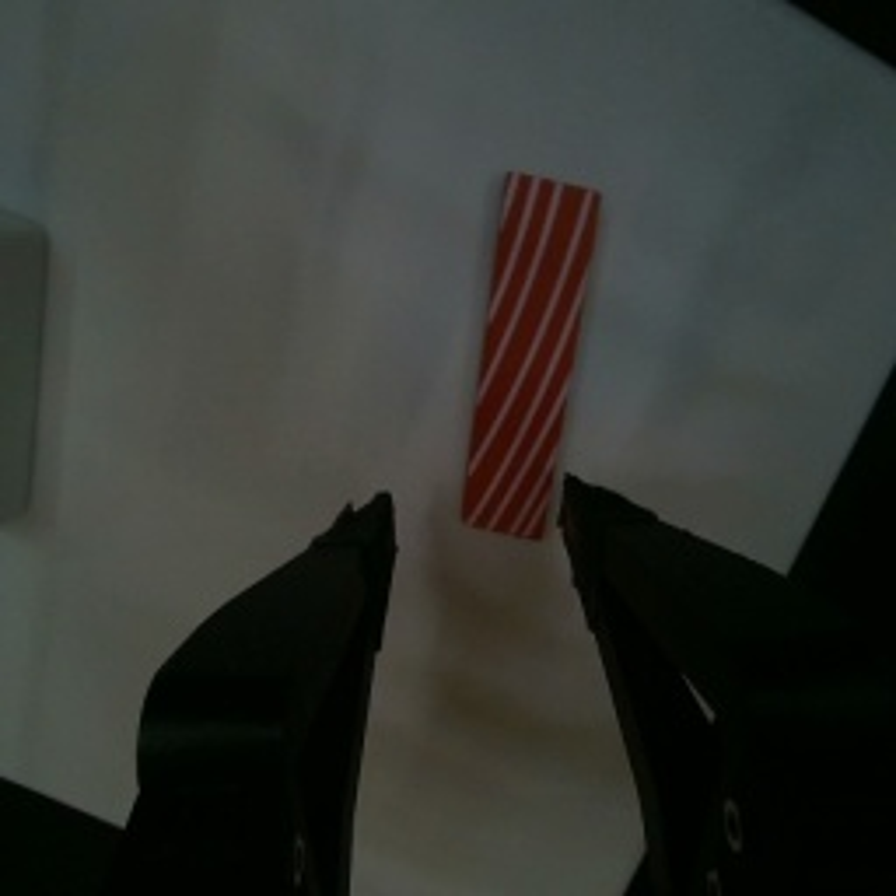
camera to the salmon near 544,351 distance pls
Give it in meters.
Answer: approx. 0.154 m
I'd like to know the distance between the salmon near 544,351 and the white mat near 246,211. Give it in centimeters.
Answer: approx. 8.8 cm
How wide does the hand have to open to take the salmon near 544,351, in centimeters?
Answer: approx. 2.4 cm
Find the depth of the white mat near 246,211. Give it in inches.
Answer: approx. 6.0 in
